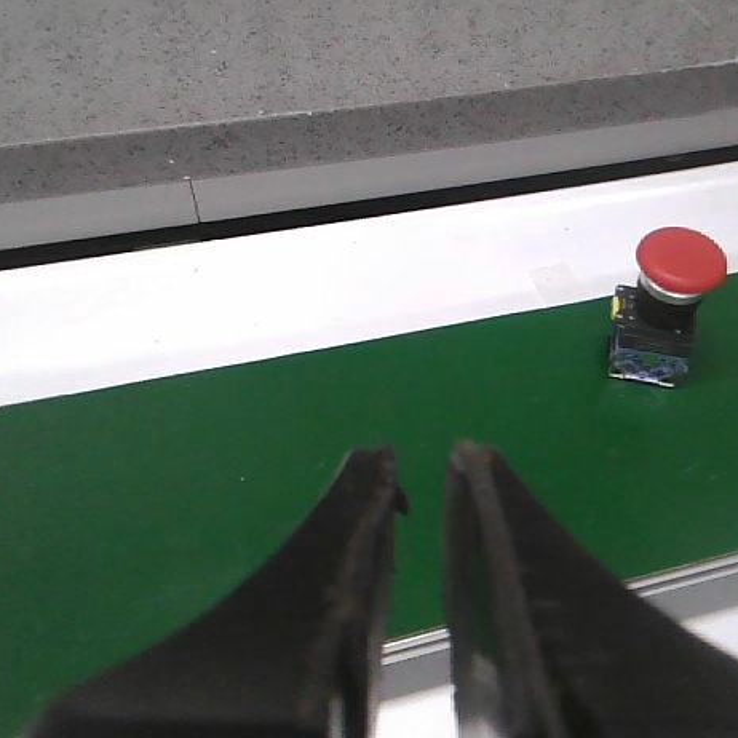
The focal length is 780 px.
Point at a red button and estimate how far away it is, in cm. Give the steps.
Pixel: (684, 262)
Endpoints: (638, 260), (726, 260)
Apparent span = 726 - 638 = 88 px
Actual span: about 3.7 cm
Depth = focal length * actual span / apparent span = 780 * 3.7 / 88 = 32.8 cm
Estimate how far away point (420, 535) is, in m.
0.326
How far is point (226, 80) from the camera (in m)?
0.496
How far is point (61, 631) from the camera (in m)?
0.297
